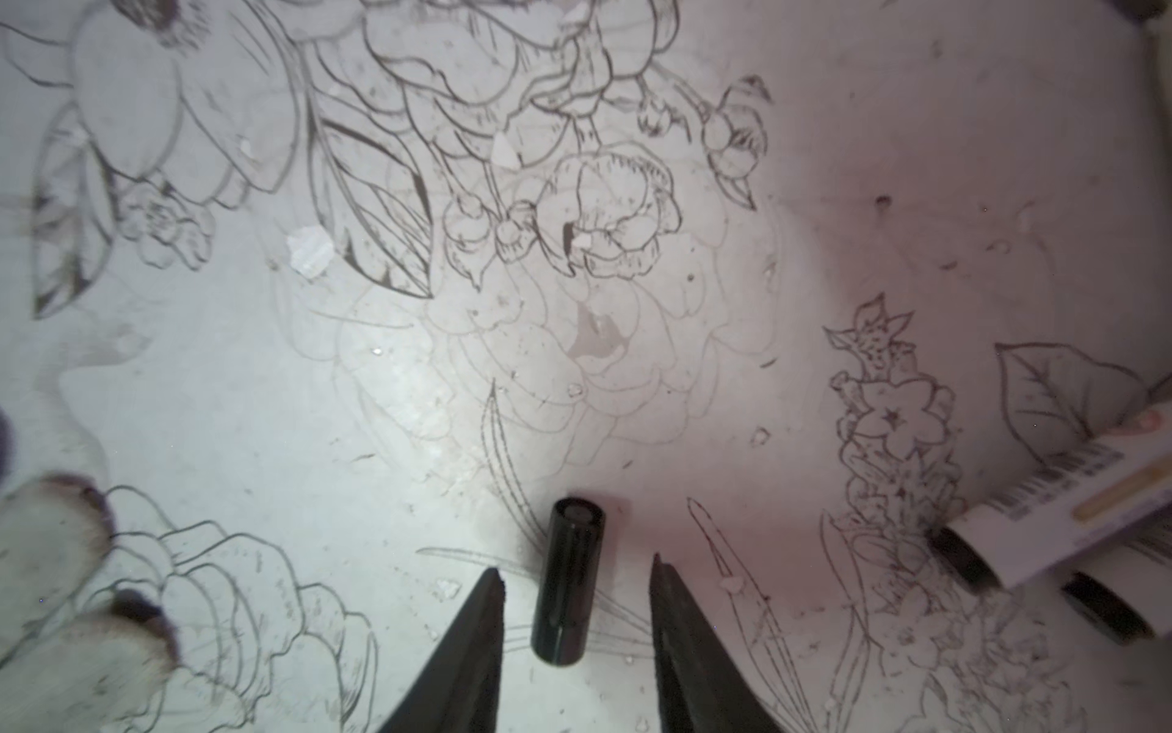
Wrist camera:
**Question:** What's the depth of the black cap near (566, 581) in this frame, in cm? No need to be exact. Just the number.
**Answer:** 10

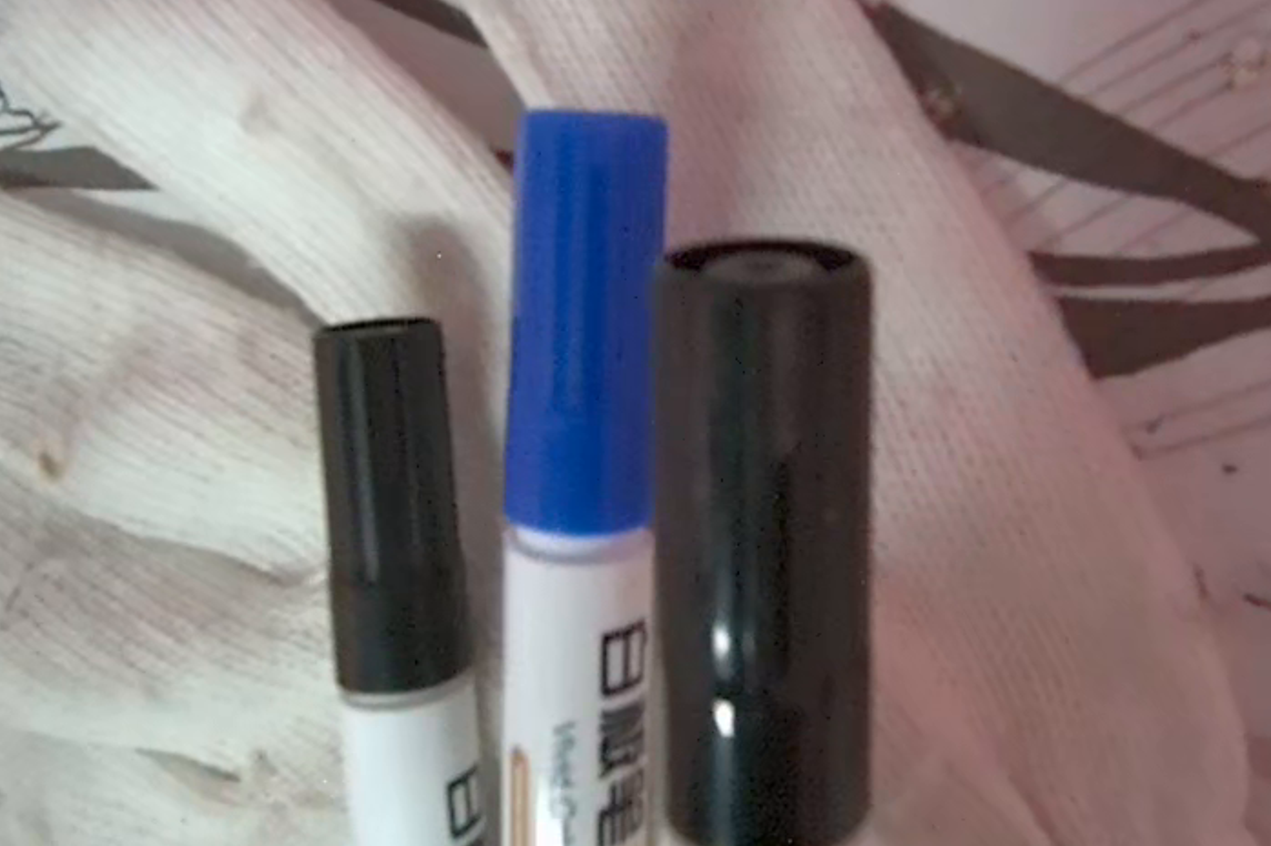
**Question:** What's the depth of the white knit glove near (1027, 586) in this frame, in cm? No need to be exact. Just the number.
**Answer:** 11

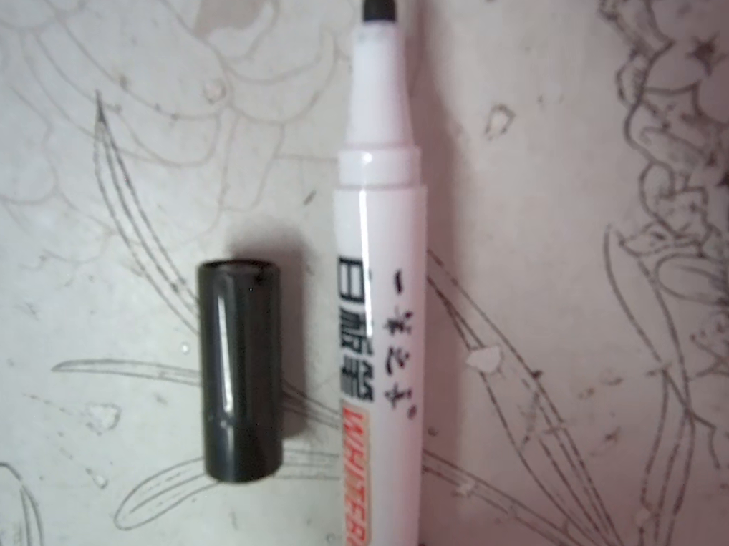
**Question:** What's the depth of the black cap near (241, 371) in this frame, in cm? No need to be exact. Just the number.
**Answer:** 8

